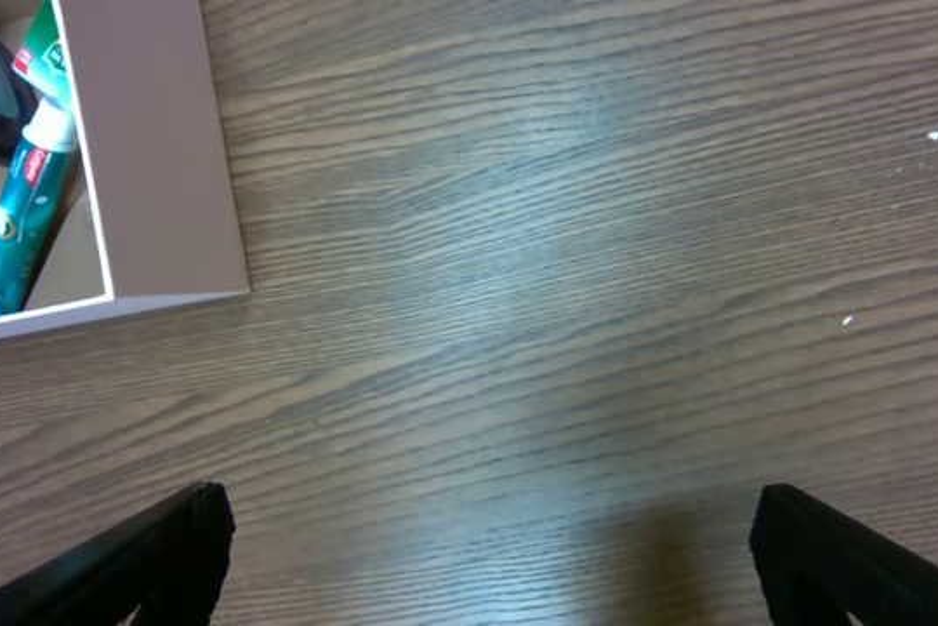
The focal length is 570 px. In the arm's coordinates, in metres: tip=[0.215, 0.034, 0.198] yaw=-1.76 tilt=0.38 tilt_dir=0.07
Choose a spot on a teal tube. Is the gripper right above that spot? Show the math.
Teal tube: pixel (18, 228)
Spot straight below the gripper: (525, 353)
Gap right in the picture ≈ -0.280 m
Gap up in the picture ≈ 0.065 m
Picture right, in the arm's axes = (cos(yaw), sin(yaw)) = (cos(-1.76), sin(-1.76)) = (-0.188, -0.982)
Picture up, in the arm's axes = (-sin(yaw), cos(yaw)) = (0.982, -0.188)
Move = gap right × picture right + gap up × picture up = -0.280 × (-0.188, -0.982) + 0.065 × (0.982, -0.188) = (0.116, 0.263) m
Goal = tip + move = (0.215, 0.034) + (0.116, 0.263) = (0.331, 0.297) m
Distance to move = √(0.116² + 0.263²) = 0.287 m
Lined up (within 0.02 m)? 0.287 ≥ 0.02, so no
